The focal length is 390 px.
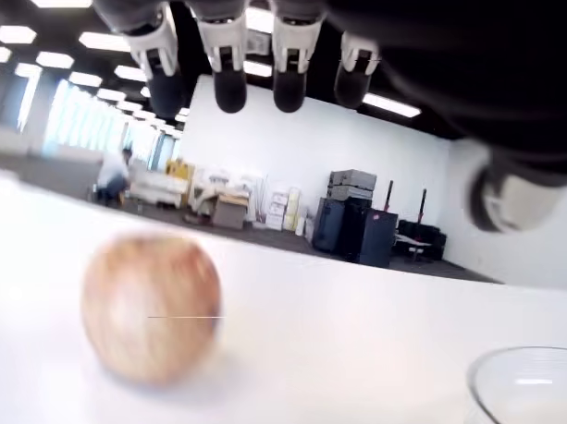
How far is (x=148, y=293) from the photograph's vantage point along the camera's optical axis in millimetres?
165

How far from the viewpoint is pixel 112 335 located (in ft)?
0.523

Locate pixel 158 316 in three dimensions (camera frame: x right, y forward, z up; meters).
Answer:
(-0.056, 0.164, -0.047)

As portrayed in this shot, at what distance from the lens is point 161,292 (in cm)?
16.7

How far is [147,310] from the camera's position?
16.3 cm

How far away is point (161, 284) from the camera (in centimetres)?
16.8

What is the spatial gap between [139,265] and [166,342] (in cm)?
3.8

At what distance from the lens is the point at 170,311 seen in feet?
0.548

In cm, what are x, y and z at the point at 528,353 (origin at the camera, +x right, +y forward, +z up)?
(16.9, 20.7, -9.8)

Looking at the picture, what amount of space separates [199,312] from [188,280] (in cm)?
1.6

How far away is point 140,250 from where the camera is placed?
176mm

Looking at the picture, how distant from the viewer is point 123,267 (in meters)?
0.168
